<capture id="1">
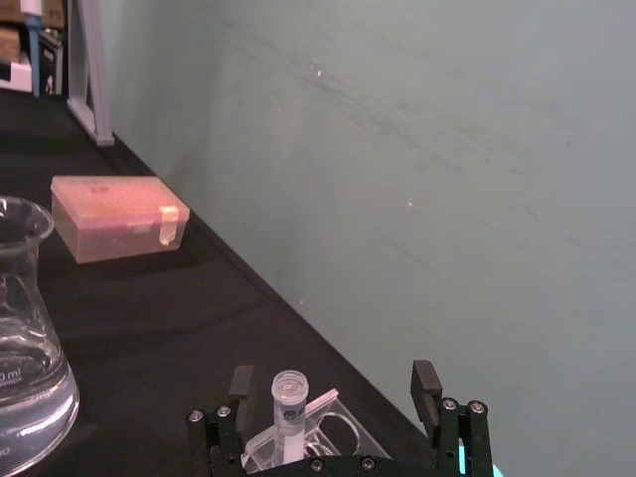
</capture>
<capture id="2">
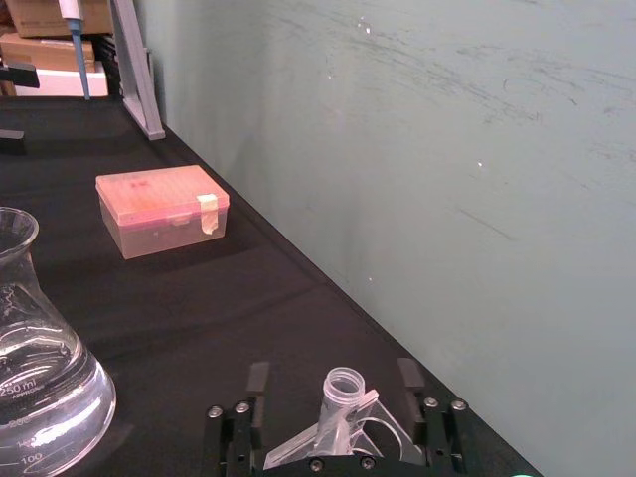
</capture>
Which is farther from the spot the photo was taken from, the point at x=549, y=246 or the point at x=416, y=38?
The point at x=416, y=38
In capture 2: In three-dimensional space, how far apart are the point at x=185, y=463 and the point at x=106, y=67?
1720 mm
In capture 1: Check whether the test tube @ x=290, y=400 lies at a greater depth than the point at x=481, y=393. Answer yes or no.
No
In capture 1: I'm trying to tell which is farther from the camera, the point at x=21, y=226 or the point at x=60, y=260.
The point at x=60, y=260
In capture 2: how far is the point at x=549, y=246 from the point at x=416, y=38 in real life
409 mm
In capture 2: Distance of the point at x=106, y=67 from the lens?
1553 mm
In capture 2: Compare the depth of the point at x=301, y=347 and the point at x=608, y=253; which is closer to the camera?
The point at x=301, y=347
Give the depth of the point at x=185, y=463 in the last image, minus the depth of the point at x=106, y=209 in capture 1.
-138 mm
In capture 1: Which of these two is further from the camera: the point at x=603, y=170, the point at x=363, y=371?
The point at x=363, y=371
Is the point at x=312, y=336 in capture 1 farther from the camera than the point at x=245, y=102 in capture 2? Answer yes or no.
No
